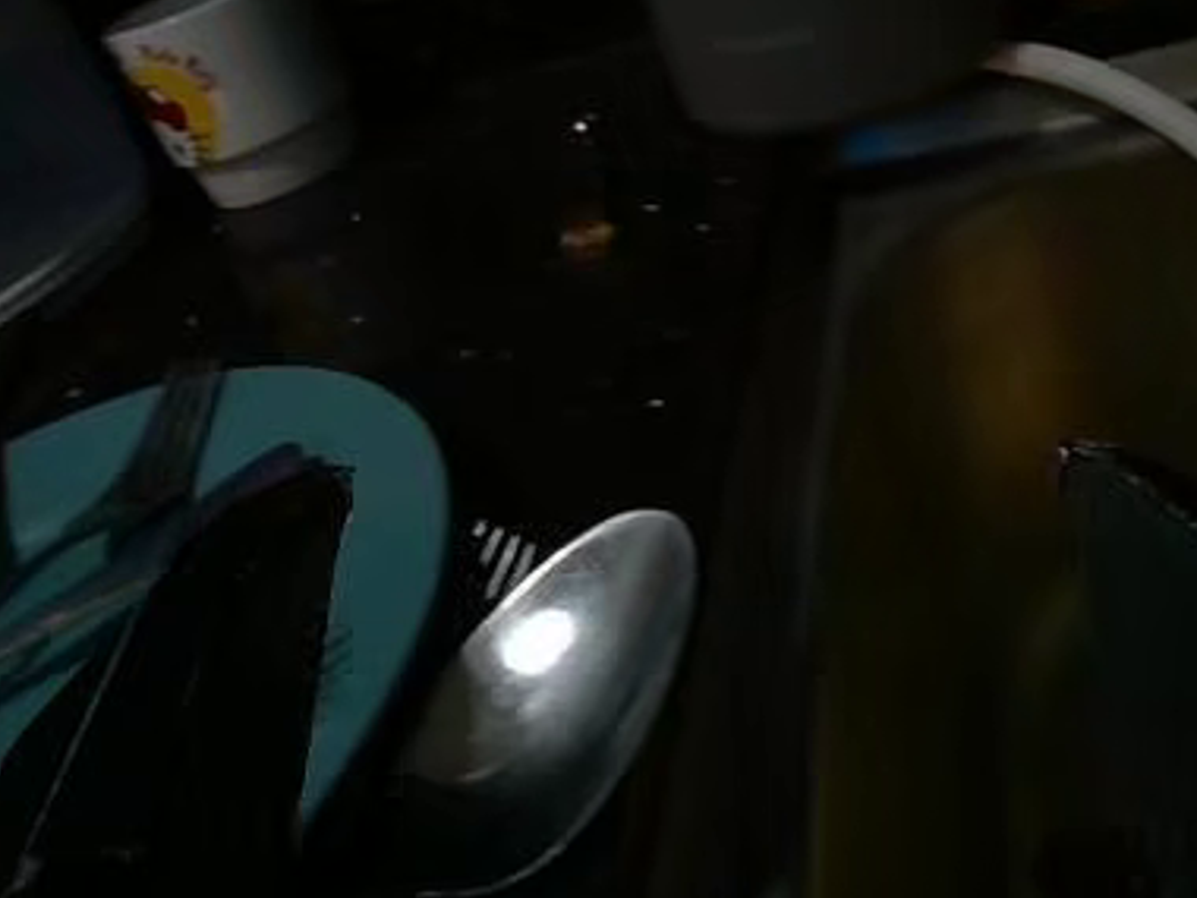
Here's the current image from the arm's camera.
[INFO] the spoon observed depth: 7in
